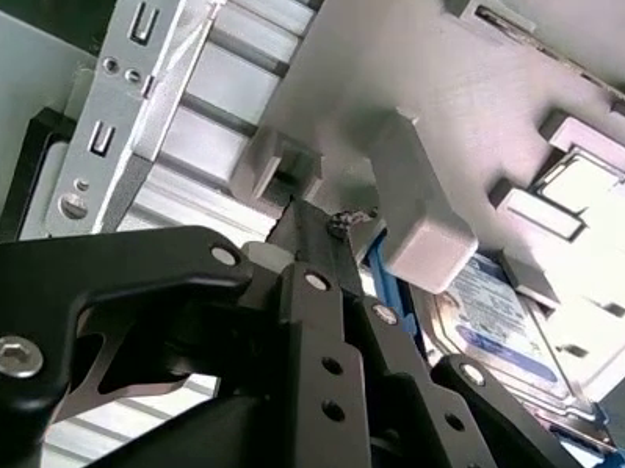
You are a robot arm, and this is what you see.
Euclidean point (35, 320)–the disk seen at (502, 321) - 28 cm
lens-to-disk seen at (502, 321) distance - 32 cm
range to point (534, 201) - 38 cm
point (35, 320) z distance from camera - 8 cm
